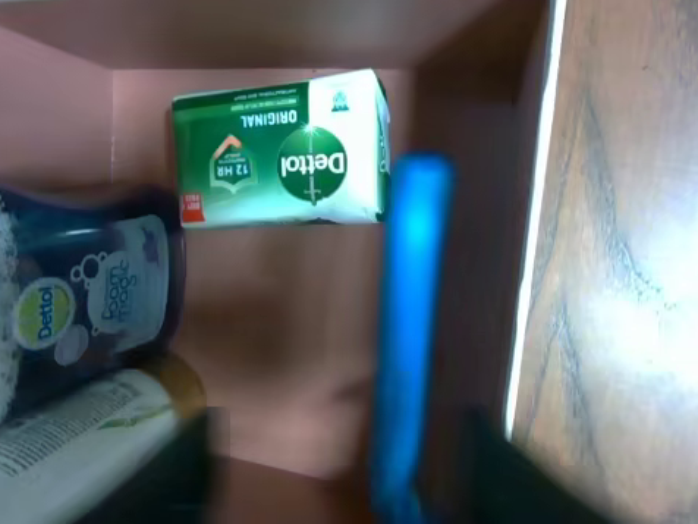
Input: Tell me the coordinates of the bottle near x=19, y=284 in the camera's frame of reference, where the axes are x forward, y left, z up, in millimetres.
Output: (144, 94, -7)
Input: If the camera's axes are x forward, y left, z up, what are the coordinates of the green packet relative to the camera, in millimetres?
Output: (183, 18, 44)
